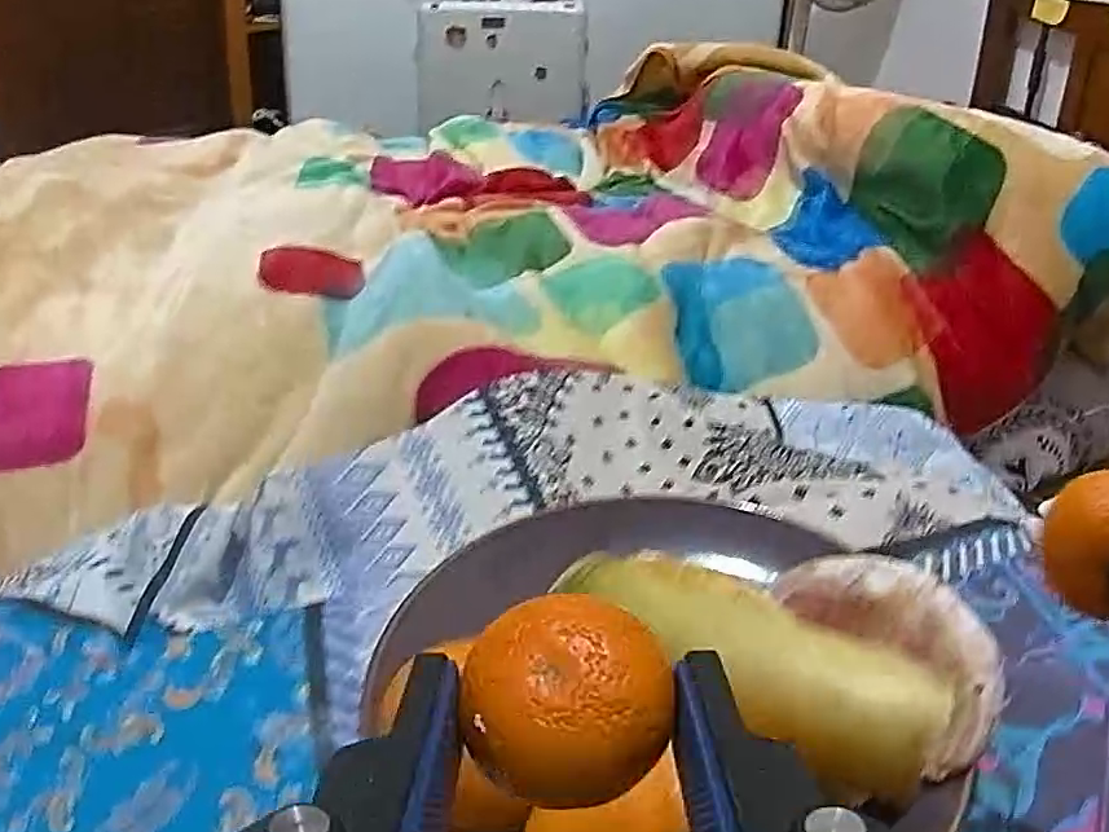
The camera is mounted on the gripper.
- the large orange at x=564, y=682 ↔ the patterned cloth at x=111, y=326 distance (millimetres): 514
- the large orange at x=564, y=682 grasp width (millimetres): 31
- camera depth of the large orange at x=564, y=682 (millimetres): 109
